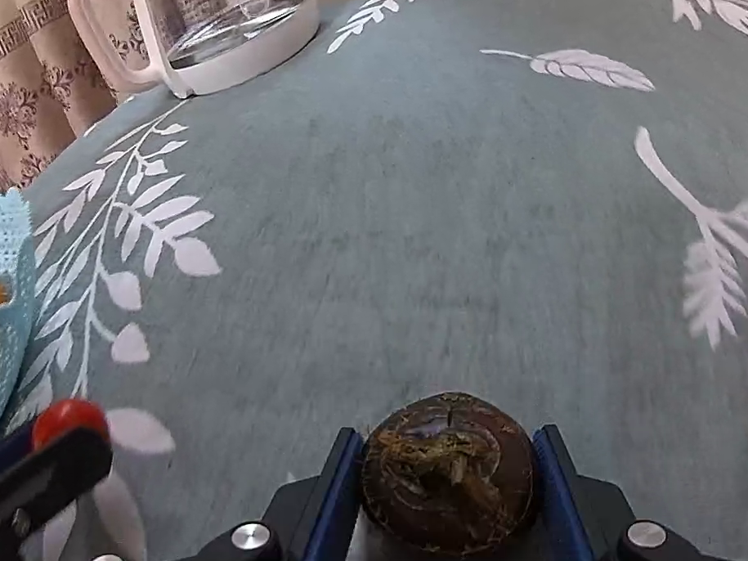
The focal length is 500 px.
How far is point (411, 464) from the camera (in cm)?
10.0
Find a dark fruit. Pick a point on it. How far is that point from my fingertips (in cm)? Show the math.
Where the fingertips would meet: pixel (453, 450), depth ≈ 12.9 cm
Dark fruit: pixel (450, 477), depth ≈ 9.7 cm
Forward = object depth - fingertip depth = 9.7 - 12.9 = -3.2 cm
Right of the fingertips ≈ -0.1 cm
Down from the fingertips ≈ -0.3 cm
Straight-line distance = sqrt(forward^2 + right^2 + down^2) = sqrt((-3.2)^2 + (-0.1)^2 + (-0.3)^2) = 3.2 cm
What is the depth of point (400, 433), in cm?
10.9
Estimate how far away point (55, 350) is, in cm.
19.1
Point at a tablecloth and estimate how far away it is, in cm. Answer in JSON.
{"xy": [453, 229], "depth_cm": 18.4}
